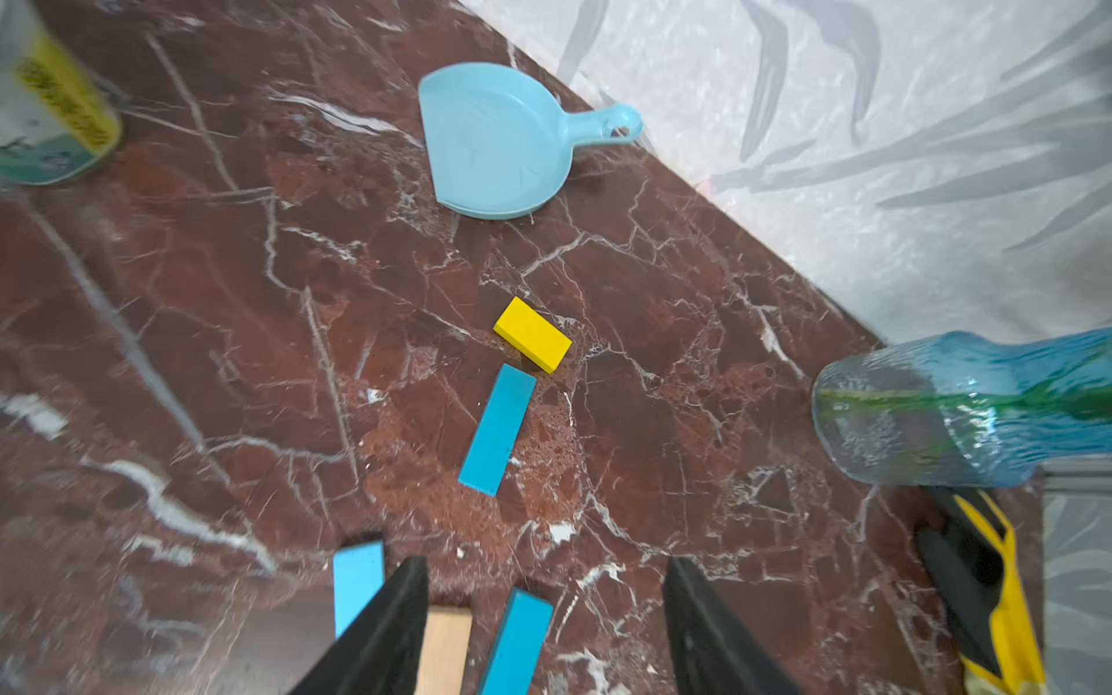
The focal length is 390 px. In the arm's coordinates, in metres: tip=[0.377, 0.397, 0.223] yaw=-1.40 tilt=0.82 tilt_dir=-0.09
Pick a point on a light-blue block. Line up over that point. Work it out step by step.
Light-blue block: at (496, 435)
Going straight down, the gripper lands at: (469, 514)
Gap right in the image ≈ 0.014 m
Gap up in the image ≈ 0.052 m
Image right, in the arm's axes = (cos(yaw), sin(yaw)) = (cos(-1.40), sin(-1.40)) = (0.170, -0.985)
Image up, in the arm's axes = (-sin(yaw), cos(yaw)) = (0.985, 0.170)
Move = gap right × image right + gap up × image up = 0.014 × (0.170, -0.985) + 0.052 × (0.985, 0.170) = (0.054, -0.005) m
New position = tip + move = (0.377, 0.397) + (0.054, -0.005) = (0.431, 0.392) m
Distance to move = √(0.054² + (-0.005)²) = 0.054 m
Lined up before moving (within 0.02 m)? 0.054 ≥ 0.02, so no
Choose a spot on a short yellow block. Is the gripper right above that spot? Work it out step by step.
Short yellow block: at (523, 326)
Going straight down, the gripper lands at: (469, 514)
Gap right in the image ≈ 0.032 m
Gap up in the image ≈ 0.135 m
Image right, in the arm's axes = (cos(yaw), sin(yaw)) = (cos(-1.40), sin(-1.40)) = (0.170, -0.985)
Image up, in the arm's axes = (-sin(yaw), cos(yaw)) = (0.985, 0.170)
Move = gap right × image right + gap up × image up = 0.032 × (0.170, -0.985) + 0.135 × (0.985, 0.170) = (0.138, -0.009) m
New position = tip + move = (0.377, 0.397) + (0.138, -0.009) = (0.515, 0.388) m
Distance to move = √(0.138² + (-0.009)²) = 0.138 m
Lined up (within 0.02 m)? 0.138 ≥ 0.02, so no
